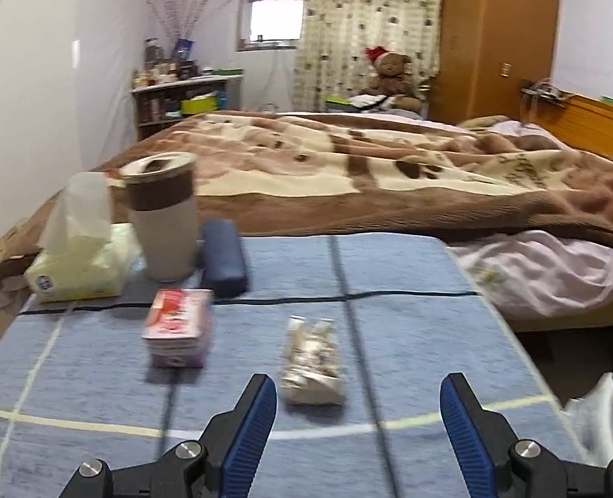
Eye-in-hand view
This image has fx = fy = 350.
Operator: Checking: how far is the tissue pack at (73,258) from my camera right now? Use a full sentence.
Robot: The tissue pack at (73,258) is at a depth of 34.2 cm.
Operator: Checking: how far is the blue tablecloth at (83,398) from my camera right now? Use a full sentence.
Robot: The blue tablecloth at (83,398) is at a depth of 24.3 cm.
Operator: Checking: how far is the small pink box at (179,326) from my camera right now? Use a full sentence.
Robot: The small pink box at (179,326) is at a depth of 27.9 cm.
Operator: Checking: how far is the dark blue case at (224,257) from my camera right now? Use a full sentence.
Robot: The dark blue case at (224,257) is at a depth of 39.6 cm.
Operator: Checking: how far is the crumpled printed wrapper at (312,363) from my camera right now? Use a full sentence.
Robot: The crumpled printed wrapper at (312,363) is at a depth of 25.7 cm.
